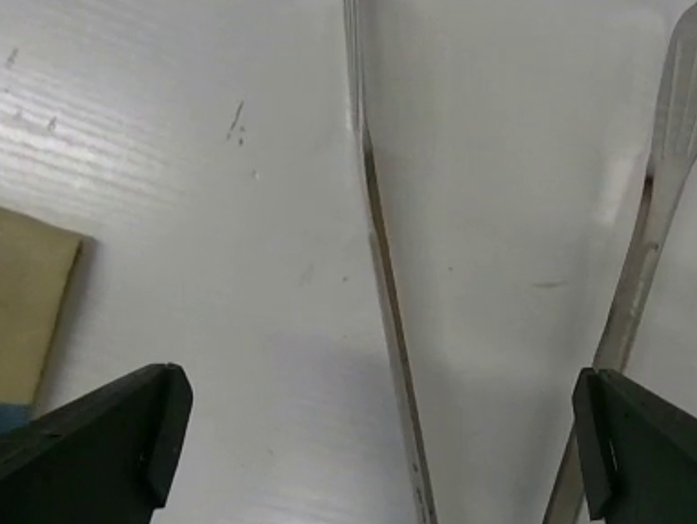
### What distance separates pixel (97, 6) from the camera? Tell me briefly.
It's about 9.2 inches away.

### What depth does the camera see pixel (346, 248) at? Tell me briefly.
The camera is 9.6 inches from pixel (346, 248).

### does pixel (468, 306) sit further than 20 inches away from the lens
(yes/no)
no

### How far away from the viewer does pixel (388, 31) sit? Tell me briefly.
9.5 inches.

